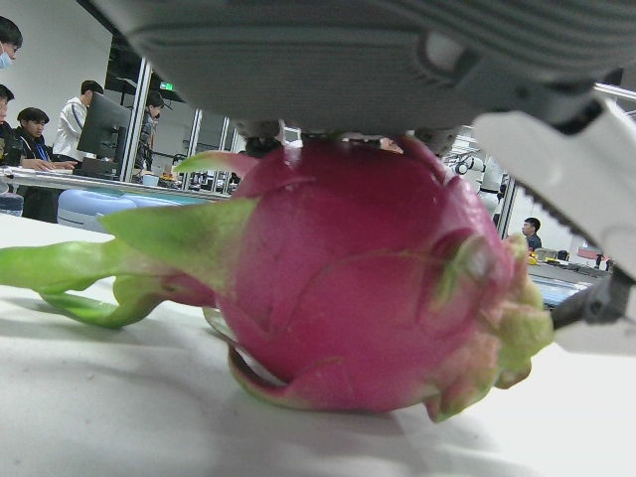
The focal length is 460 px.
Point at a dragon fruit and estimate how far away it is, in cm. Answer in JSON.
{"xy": [356, 270], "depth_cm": 12.2}
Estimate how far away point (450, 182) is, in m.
0.133
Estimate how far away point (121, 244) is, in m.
0.173
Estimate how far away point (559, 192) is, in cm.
9.0
